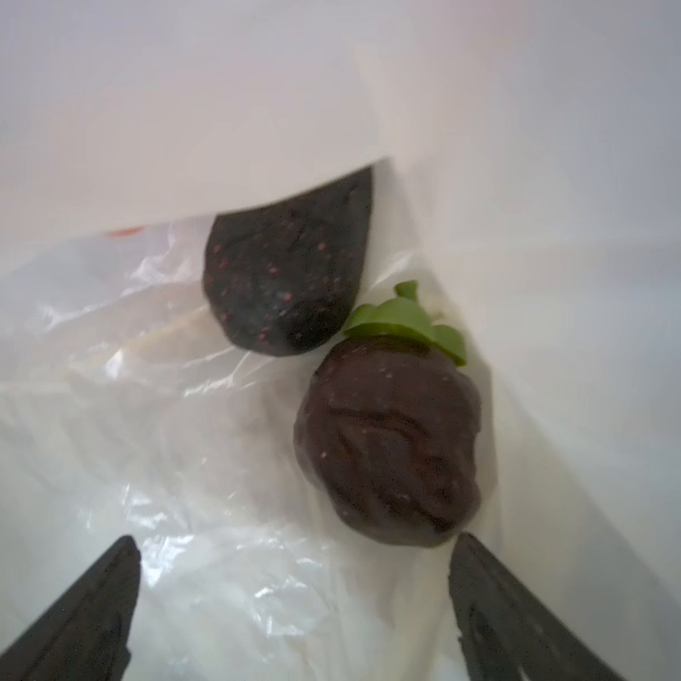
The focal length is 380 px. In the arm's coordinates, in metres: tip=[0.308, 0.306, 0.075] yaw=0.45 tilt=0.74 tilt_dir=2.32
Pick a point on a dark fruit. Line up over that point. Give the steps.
Dark fruit: pixel (284, 261)
Going straight down, the gripper lands at: (330, 511)
Error right in the image ≈ -0.004 m
Error up in the image ≈ 0.076 m
Image right, in the arm's axes = (cos(yaw), sin(yaw)) = (cos(0.45), sin(0.45)) = (0.900, 0.435)
Image up, in the arm's axes = (-sin(yaw), cos(yaw)) = (-0.435, 0.900)
Move = error right × image right + error up × image up = -0.004 × (0.900, 0.435) + 0.076 × (-0.435, 0.900) = (-0.037, 0.067) m
Target = tip + move = (0.308, 0.306) + (-0.037, 0.067) = (0.271, 0.373) m
Length of the move = √((-0.037)² + 0.067²) = 0.077 m
Lined up before the move (within 0.02 m)? 0.077 ≥ 0.02, so no
